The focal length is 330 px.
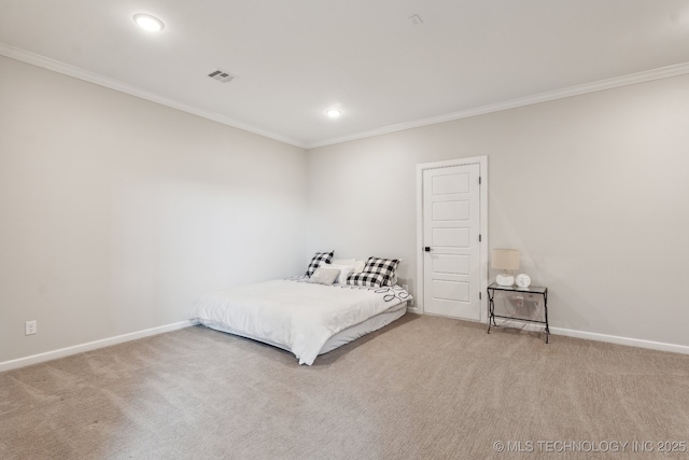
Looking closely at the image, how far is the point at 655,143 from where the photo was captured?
325 cm

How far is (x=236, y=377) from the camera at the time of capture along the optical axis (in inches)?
106

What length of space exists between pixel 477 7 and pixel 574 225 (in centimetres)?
257

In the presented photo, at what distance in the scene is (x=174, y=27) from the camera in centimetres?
252

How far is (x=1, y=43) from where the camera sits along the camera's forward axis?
2717mm

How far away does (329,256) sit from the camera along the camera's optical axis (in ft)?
17.6

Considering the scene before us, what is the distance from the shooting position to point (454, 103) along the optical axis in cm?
407

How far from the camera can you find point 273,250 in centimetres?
529

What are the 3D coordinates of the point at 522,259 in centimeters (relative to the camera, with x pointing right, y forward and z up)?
(214, 392, -35)

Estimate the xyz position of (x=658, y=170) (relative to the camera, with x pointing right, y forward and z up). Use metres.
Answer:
(3.11, 3.24, 0.59)

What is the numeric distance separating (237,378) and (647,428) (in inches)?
110

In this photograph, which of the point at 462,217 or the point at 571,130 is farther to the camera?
the point at 462,217

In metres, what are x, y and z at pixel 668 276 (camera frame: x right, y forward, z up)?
(3.15, 3.19, -0.45)

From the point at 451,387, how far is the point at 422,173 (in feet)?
9.72

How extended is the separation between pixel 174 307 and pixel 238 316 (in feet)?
3.15

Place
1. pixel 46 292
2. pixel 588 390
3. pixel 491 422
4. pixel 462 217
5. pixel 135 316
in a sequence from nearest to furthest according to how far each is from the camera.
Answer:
pixel 491 422 < pixel 588 390 < pixel 46 292 < pixel 135 316 < pixel 462 217

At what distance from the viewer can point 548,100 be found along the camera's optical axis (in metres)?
3.76

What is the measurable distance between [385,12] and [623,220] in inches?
124

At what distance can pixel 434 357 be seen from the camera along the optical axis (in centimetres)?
310

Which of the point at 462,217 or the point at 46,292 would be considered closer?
the point at 46,292

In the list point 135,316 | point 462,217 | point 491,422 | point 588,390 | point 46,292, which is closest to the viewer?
point 491,422

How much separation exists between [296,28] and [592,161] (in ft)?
10.9

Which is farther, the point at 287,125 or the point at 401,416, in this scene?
the point at 287,125
